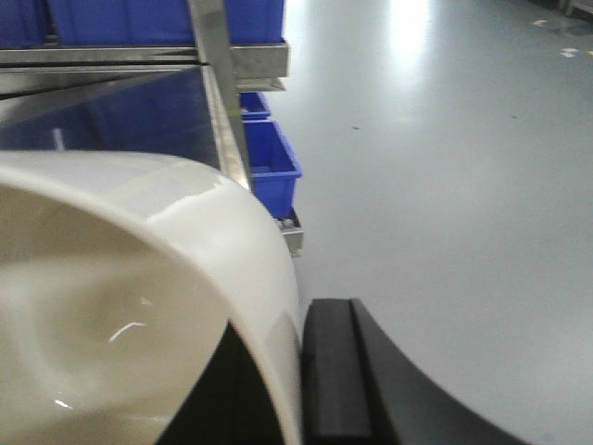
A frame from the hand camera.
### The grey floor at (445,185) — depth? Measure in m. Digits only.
1.76

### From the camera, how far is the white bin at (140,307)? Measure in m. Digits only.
0.17

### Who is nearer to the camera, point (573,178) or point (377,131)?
point (573,178)

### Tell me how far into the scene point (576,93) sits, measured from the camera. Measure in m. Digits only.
2.23

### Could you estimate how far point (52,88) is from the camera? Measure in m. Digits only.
0.77

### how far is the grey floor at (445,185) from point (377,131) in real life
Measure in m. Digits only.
0.48

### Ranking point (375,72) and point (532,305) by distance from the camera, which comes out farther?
point (375,72)

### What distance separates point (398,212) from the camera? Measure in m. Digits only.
1.66

